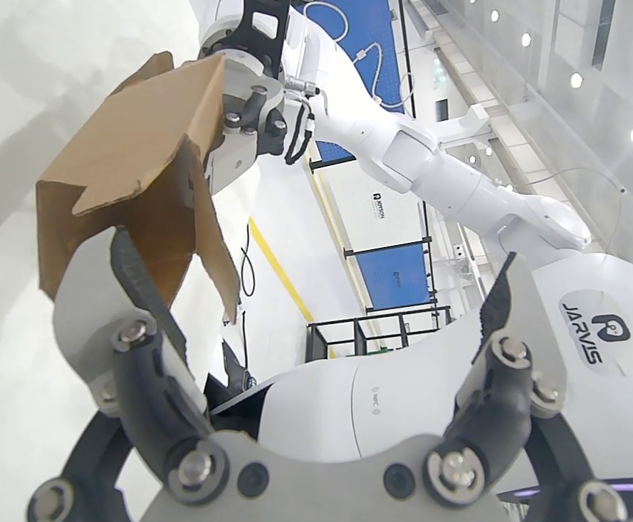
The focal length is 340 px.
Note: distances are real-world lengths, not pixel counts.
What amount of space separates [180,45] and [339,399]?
1.923 ft

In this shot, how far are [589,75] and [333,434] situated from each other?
502.2 centimetres

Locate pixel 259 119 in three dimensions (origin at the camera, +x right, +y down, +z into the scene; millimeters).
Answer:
(-37, -92, 217)

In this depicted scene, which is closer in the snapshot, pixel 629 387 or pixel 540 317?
pixel 540 317

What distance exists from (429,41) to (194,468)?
23.133 ft

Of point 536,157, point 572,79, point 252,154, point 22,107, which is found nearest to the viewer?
point 252,154

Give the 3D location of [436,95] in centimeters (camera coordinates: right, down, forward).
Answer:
(205.0, -284.2, 556.8)

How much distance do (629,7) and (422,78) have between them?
296.7 cm

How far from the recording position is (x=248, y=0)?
22.8 centimetres

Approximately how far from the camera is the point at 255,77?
23.9cm

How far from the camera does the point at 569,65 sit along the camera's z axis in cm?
381.8

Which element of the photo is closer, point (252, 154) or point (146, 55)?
point (252, 154)

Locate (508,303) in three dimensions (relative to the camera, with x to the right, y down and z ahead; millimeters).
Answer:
(57, 13, 99)

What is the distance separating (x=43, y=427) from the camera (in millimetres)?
246

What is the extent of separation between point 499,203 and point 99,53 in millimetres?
565

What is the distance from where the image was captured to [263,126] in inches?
8.67

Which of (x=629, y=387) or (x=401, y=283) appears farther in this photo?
(x=401, y=283)

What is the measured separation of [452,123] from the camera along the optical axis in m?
5.251

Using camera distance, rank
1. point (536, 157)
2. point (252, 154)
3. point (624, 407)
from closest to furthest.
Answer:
point (252, 154), point (624, 407), point (536, 157)

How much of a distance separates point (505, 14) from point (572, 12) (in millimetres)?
1345

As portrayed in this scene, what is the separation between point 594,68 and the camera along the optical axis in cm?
352.2

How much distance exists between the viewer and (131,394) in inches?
2.87

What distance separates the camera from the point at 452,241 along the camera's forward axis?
16.229 ft
